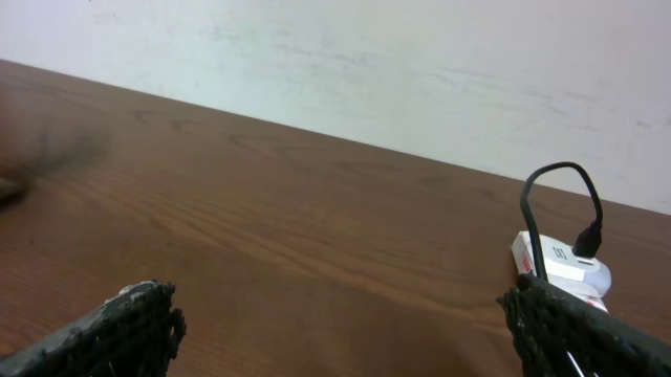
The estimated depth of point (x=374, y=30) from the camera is 55.1 centimeters.
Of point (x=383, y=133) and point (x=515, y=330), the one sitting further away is point (x=383, y=133).
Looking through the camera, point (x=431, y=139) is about 61.4 centimeters away.
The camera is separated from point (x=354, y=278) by 34.2 centimeters.
